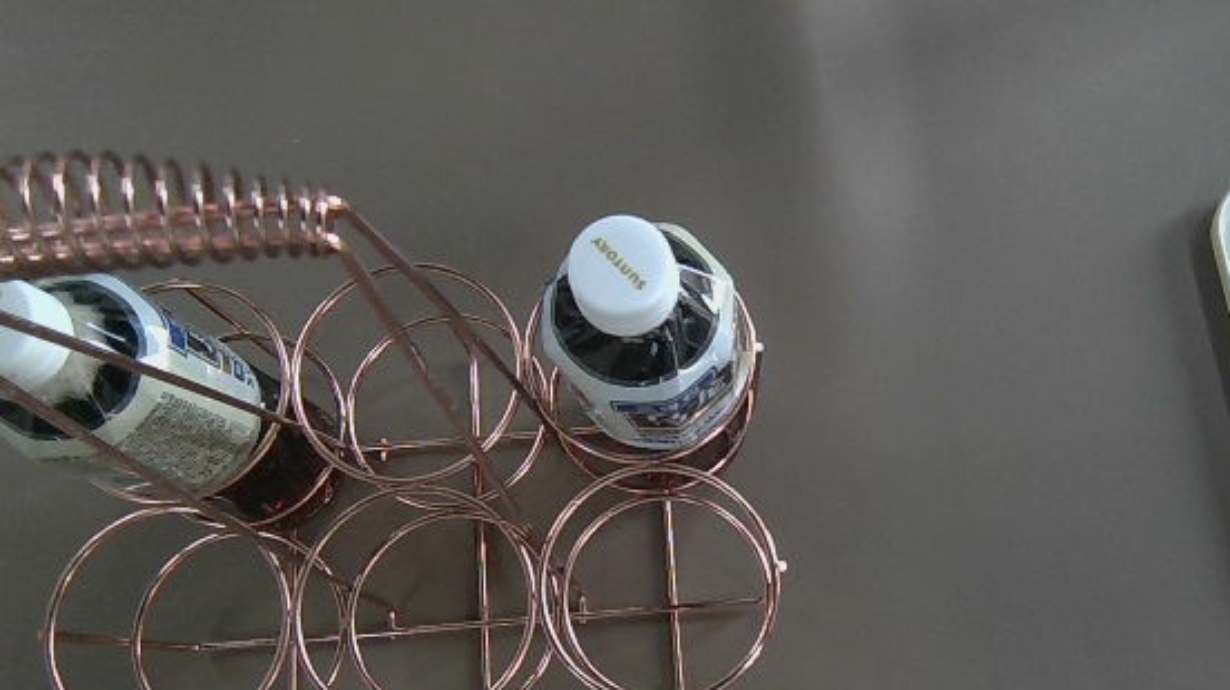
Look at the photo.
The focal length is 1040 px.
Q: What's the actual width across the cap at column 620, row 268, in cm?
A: 3.0 centimeters wide.
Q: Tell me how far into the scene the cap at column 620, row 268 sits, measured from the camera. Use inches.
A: The cap at column 620, row 268 sits about 11.5 inches away.
